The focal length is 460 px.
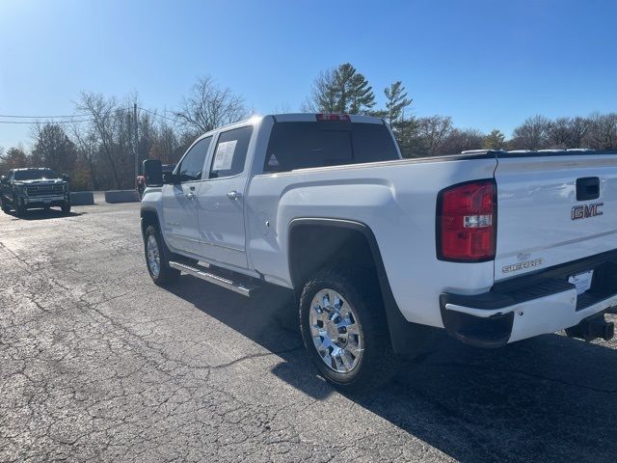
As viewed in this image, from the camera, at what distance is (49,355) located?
4309 millimetres

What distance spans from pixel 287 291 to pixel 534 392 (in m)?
2.90

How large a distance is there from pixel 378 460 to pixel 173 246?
14.4 ft

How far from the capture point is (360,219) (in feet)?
9.64

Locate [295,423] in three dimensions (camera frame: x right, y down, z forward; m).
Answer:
(-0.08, 1.25, 2.99)

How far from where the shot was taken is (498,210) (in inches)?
98.0

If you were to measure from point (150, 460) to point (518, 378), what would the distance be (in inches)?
104

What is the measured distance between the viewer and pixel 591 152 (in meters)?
3.03

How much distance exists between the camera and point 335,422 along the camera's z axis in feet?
9.82

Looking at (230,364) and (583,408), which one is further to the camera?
(230,364)

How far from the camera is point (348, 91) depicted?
47000 mm

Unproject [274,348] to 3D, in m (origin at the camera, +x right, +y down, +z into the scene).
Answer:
(-0.32, 1.09, 4.27)

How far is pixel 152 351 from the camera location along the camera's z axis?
429cm

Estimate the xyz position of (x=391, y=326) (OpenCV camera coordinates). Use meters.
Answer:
(0.53, 0.60, 2.93)

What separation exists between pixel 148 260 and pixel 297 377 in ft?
13.9

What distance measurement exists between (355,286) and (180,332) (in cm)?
245

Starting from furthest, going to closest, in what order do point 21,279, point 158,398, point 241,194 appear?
1. point 21,279
2. point 241,194
3. point 158,398

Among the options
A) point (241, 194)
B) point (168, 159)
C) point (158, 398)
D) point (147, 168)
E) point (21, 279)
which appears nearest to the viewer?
point (158, 398)

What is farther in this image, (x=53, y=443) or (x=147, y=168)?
(x=147, y=168)

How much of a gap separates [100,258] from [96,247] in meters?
1.58

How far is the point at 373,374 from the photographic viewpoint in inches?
123

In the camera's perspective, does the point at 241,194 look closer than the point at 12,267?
Yes

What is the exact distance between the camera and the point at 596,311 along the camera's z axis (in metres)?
2.97
